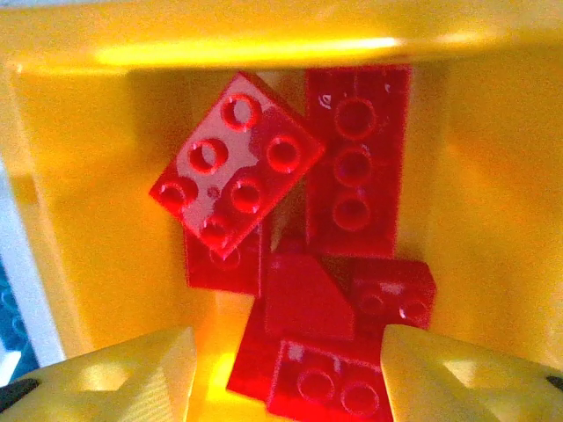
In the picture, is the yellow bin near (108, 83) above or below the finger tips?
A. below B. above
B
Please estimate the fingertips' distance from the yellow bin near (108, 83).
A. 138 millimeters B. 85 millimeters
B
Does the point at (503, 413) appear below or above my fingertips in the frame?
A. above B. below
B
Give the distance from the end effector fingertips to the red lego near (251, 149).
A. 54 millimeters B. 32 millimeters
A
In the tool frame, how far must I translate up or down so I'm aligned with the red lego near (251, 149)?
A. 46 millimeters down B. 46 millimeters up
B
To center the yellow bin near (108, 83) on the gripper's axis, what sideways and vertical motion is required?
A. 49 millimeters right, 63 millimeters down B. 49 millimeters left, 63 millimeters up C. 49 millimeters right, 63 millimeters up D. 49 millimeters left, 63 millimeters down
B
